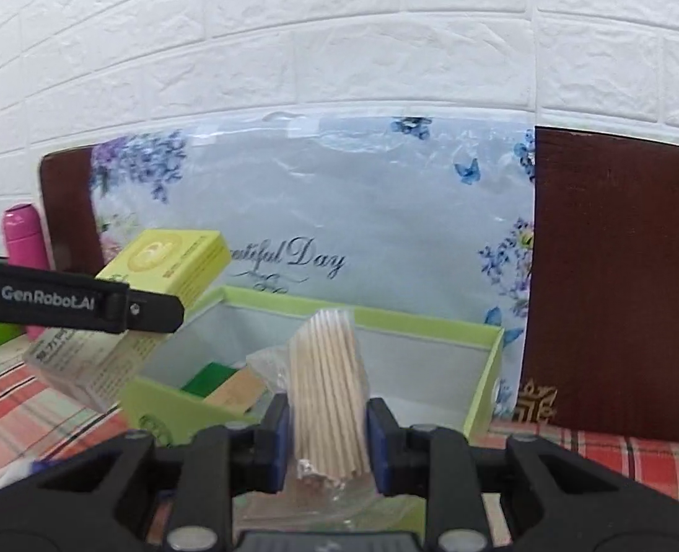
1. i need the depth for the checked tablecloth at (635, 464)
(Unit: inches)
11.4 in.
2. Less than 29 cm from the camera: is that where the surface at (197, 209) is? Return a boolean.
False
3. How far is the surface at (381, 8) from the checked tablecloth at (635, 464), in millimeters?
420 mm.
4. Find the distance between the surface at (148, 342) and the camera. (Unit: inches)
7.8 in.
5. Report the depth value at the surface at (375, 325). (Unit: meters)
0.391 m.
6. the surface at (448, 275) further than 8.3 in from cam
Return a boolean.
True
